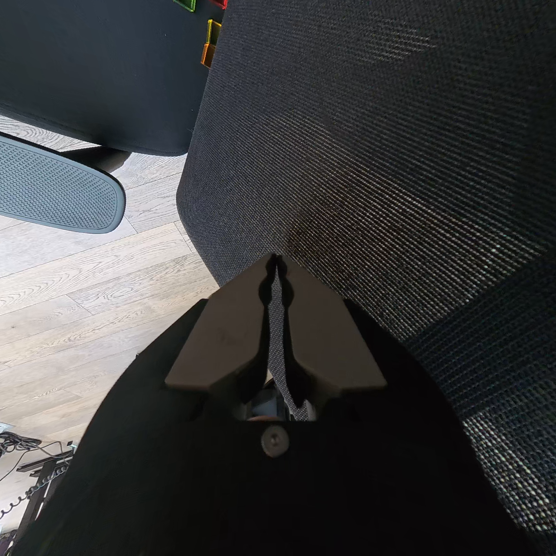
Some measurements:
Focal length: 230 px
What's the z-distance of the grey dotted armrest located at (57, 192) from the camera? 27.6 cm
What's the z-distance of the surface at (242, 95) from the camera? 18.3 cm
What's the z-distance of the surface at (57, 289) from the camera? 103.6 cm
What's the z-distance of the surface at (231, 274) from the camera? 18.9 cm
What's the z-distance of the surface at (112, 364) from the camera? 146.4 cm
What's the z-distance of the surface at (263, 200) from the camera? 16.7 cm
